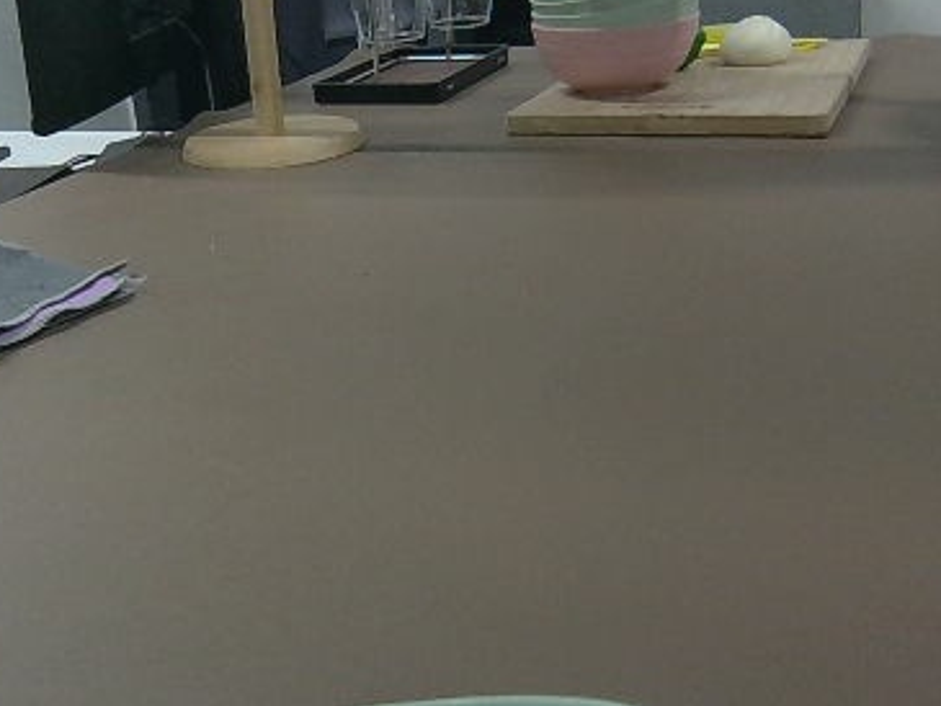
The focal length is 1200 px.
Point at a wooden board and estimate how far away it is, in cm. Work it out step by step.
Position in the image: (792, 99)
Opposite edges: (520, 133), (851, 84)
Span in the image = sqrt((851 - 520)^2 + (133 - 84)^2) = 335 px
Physical span: about 25.3 cm
Distance from the camera = focal length * physical span / span in the image = 1200 * 25.3 / 335 = 90.6 cm
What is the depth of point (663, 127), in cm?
88.7
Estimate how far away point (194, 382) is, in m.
0.54
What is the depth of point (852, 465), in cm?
41.4
